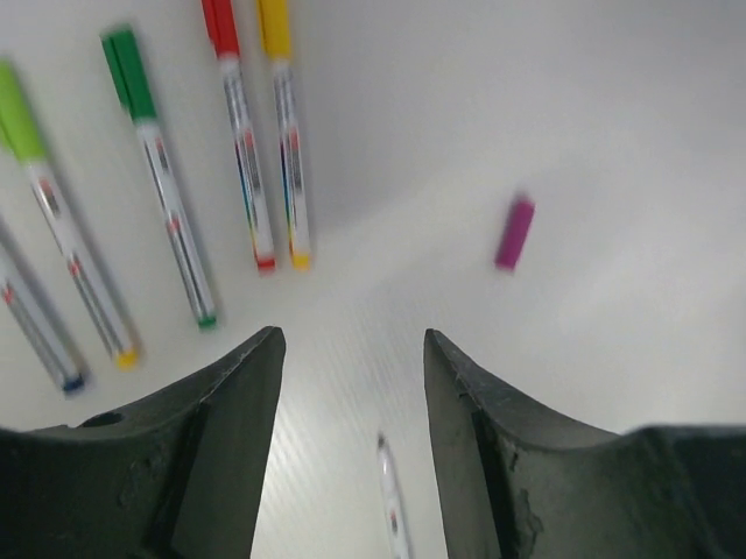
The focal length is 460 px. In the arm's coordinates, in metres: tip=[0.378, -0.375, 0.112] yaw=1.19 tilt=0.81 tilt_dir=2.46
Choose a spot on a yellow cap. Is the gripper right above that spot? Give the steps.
Yellow cap: at (268, 26)
Spot straight below the gripper: (323, 299)
Error right in the image ≈ -0.025 m
Error up in the image ≈ 0.133 m
Image right, in the arm's axes = (cos(yaw), sin(yaw)) = (cos(1.19), sin(1.19)) = (0.372, 0.928)
Image up, in the arm's axes = (-sin(yaw), cos(yaw)) = (-0.928, 0.372)
Move = error right × image right + error up × image up = -0.025 × (0.372, 0.928) + 0.133 × (-0.928, 0.372) = (-0.133, 0.026) m
Goal = tip + move = (0.378, -0.375) + (-0.133, 0.026) = (0.245, -0.349) m
Length of the move = √((-0.133)² + 0.026²) = 0.136 m
Lined up (within 0.02 m)? 0.136 ≥ 0.02, so no
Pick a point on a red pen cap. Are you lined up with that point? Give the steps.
Red pen cap: at (224, 47)
Spot straight below the gripper: (323, 299)
Error right in the image ≈ -0.046 m
Error up in the image ≈ 0.121 m
Image right, in the arm's axes = (cos(yaw), sin(yaw)) = (cos(1.19), sin(1.19)) = (0.372, 0.928)
Image up, in the arm's axes = (-sin(yaw), cos(yaw)) = (-0.928, 0.372)
Move = error right × image right + error up × image up = -0.046 × (0.372, 0.928) + 0.121 × (-0.928, 0.372) = (-0.129, 0.002) m
Goal = tip + move = (0.378, -0.375) + (-0.129, 0.002) = (0.249, -0.373) m
Length of the move = √((-0.129)² + 0.002²) = 0.129 m
Lined up (within 0.02 m)? 0.129 ≥ 0.02, so no
